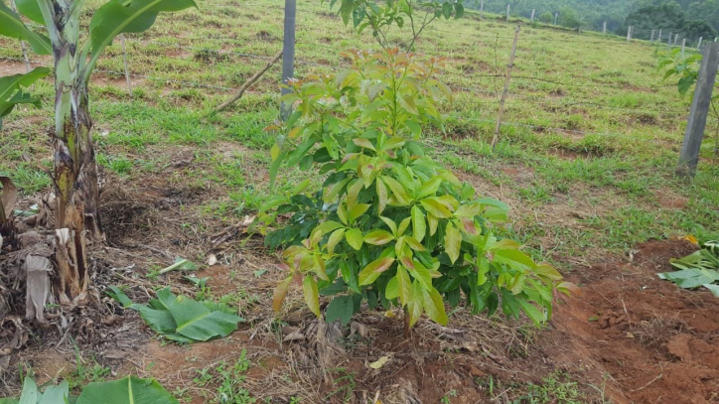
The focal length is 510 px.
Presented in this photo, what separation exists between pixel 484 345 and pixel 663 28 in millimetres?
35827

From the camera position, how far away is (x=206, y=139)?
439 centimetres

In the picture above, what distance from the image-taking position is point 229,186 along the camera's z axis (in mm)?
3707

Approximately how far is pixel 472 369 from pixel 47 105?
4.61 meters

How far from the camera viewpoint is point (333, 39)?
8.65 meters

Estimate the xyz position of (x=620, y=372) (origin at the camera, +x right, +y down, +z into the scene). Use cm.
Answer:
(118, 77, 229)

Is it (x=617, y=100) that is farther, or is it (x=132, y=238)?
(x=617, y=100)

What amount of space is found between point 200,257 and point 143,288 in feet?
1.47

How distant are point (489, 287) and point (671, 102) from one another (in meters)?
7.59

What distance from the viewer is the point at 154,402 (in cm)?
167

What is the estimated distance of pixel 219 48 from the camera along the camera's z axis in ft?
23.7

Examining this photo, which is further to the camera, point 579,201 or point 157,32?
point 157,32

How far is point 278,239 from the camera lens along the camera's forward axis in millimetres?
2197

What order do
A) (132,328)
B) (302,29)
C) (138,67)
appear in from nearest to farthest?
(132,328)
(138,67)
(302,29)

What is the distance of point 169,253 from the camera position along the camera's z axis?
2793 mm

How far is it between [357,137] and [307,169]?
0.27 meters

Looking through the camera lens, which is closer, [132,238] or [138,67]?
[132,238]

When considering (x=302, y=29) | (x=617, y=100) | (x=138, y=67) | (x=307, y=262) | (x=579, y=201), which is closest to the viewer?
(x=307, y=262)

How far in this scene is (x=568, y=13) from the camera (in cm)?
2842

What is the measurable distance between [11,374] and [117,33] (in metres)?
1.54

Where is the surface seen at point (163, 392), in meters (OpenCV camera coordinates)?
(-0.66, 0.64, 1.69)

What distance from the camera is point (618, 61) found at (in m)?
11.5

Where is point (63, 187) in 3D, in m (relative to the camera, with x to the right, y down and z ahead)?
(-1.33, -0.07, 2.26)
